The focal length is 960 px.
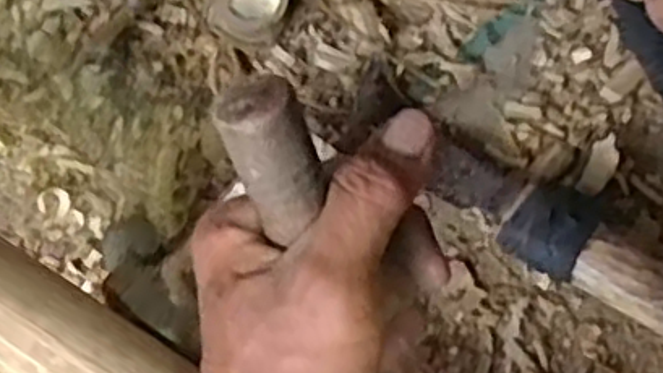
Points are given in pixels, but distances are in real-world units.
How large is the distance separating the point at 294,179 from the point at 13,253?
0.218m

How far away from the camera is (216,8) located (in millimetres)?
603

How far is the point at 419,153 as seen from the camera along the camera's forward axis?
303mm

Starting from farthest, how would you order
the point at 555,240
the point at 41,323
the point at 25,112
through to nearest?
1. the point at 25,112
2. the point at 555,240
3. the point at 41,323

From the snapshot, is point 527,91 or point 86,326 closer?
point 86,326

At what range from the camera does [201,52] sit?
61.1 cm

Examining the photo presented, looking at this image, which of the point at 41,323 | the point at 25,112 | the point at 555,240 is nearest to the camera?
the point at 41,323

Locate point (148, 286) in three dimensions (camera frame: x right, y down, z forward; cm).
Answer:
(-9.4, 5.1, 48.8)

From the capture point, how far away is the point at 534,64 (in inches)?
24.37

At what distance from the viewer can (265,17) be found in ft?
1.950

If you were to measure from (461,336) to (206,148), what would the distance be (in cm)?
18.9

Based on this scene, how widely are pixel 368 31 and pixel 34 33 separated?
8.36 inches

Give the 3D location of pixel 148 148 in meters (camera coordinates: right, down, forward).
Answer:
(-0.113, -0.023, 0.587)

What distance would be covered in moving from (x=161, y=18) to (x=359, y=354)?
15.11 inches

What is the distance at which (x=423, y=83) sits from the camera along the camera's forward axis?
1.972ft

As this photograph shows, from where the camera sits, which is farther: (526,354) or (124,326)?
(526,354)

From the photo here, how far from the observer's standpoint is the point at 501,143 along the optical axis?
59.6 centimetres

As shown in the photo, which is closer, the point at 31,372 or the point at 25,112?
the point at 31,372

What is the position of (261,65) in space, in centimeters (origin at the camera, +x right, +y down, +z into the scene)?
(-4.4, -7.6, 60.7)

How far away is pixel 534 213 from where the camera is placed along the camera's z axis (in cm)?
53.6

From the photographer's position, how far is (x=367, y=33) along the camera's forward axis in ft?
2.030

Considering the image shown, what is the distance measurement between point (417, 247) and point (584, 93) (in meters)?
0.329

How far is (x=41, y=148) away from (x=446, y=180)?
0.808ft
